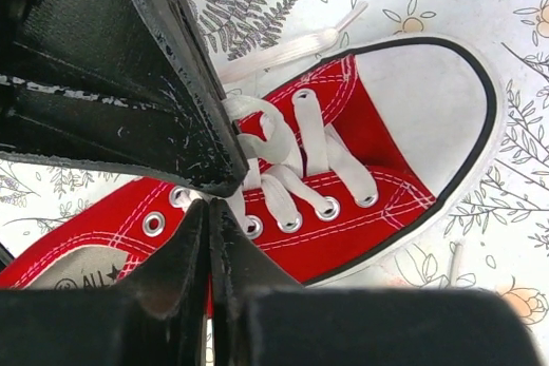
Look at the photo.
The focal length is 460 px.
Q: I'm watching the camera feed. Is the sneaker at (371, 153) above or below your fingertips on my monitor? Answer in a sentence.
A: In the frame, the sneaker at (371, 153) is above the fingertips.
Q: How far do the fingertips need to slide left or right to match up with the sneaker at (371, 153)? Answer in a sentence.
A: To be in line with the sneaker at (371, 153), the fingertips should slide 6.5 centimetres to the right.
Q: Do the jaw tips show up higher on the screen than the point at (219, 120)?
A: No.
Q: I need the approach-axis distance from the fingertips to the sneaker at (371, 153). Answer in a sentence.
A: Only counting the approach direction, the sneaker at (371, 153) is forward of the fingertip plane by 3.6 centimetres.
